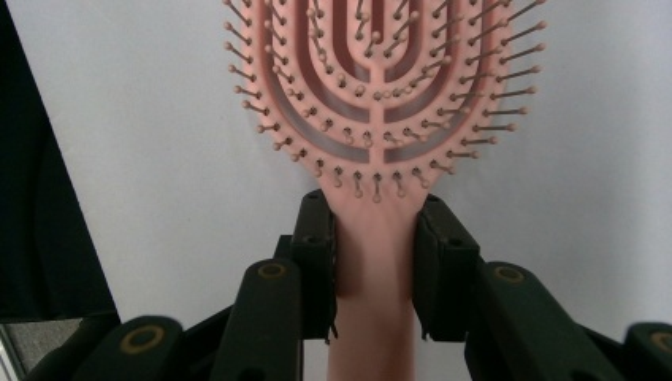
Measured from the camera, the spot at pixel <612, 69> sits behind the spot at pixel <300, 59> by 28 millimeters.
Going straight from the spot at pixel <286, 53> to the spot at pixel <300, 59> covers 3 millimeters.
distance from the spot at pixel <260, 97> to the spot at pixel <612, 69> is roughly 101 millimeters
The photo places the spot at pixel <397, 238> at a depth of 78 millimeters.
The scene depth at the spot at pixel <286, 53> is 72 millimeters.
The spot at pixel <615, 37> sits 97 millimeters from the camera.
